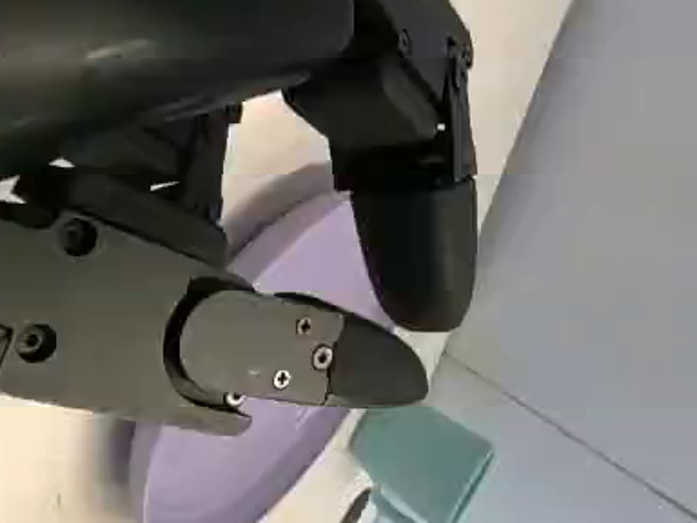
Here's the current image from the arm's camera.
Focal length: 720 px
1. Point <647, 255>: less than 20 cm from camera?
No
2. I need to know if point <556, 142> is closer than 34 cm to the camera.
No
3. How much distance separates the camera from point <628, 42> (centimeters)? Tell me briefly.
From the lens, point <628, 42> is about 48.9 cm away.
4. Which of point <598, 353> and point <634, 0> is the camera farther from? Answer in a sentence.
Between point <634, 0> and point <598, 353>, the one that lies farther from the camera is point <598, 353>.
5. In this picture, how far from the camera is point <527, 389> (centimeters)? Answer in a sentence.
From the look of it, point <527, 389> is 62.2 cm from the camera.
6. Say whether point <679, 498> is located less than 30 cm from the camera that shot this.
No
